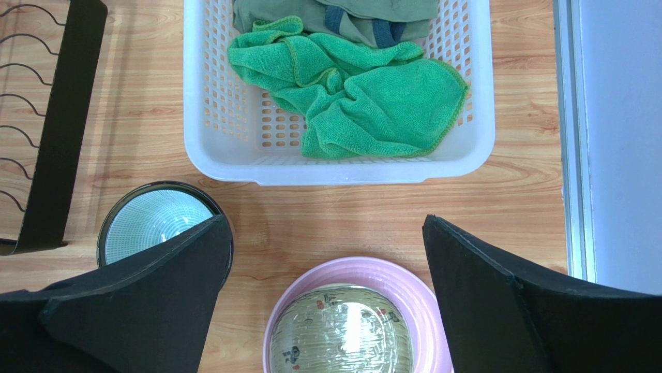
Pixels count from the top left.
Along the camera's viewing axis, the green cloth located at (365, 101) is 316 mm out.
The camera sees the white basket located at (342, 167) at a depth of 279 mm.
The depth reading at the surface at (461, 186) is 384 mm.
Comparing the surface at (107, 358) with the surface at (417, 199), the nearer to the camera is the surface at (107, 358).
